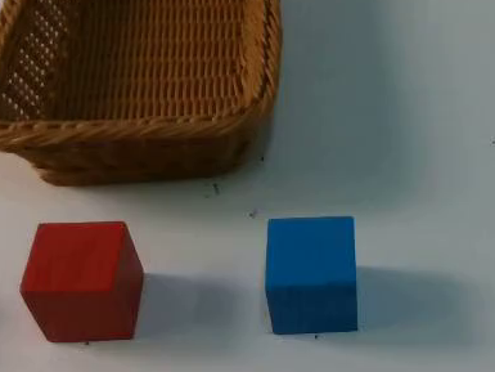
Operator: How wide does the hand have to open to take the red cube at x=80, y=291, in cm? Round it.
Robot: 7 cm
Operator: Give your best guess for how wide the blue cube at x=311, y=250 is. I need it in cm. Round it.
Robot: 5 cm
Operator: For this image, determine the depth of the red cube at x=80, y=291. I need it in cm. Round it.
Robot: 43 cm
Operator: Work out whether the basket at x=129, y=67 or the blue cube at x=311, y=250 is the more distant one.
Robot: The basket
